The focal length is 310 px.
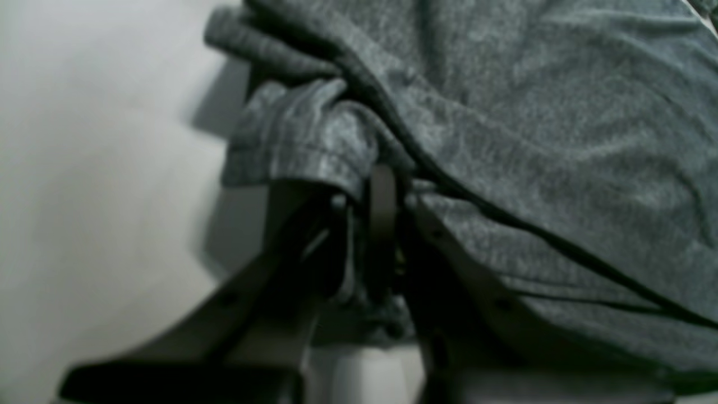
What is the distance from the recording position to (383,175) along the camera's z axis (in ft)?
0.34

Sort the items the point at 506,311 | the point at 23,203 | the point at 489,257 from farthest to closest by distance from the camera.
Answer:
the point at 489,257
the point at 23,203
the point at 506,311

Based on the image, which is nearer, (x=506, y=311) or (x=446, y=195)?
(x=506, y=311)

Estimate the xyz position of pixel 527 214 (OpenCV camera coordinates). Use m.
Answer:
(0.082, 0.005, 0.153)

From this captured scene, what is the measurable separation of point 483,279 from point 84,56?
15.3 centimetres

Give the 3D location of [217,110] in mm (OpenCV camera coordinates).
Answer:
(-59, -38, 122)

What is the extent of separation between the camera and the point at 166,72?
0.385 feet

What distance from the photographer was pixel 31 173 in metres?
0.10

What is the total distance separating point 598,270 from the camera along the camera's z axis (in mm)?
165

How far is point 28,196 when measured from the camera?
100mm

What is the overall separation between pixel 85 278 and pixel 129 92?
2.70 inches

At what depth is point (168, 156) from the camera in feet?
0.38

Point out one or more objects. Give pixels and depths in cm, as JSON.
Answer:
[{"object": "t-shirt", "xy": [533, 123], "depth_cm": 17.4}]

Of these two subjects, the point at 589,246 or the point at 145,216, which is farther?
the point at 589,246

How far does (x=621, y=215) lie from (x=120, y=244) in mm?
242

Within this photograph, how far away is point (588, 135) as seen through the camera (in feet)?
0.60

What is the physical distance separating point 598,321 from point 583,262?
31 mm

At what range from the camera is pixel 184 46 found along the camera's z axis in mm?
121
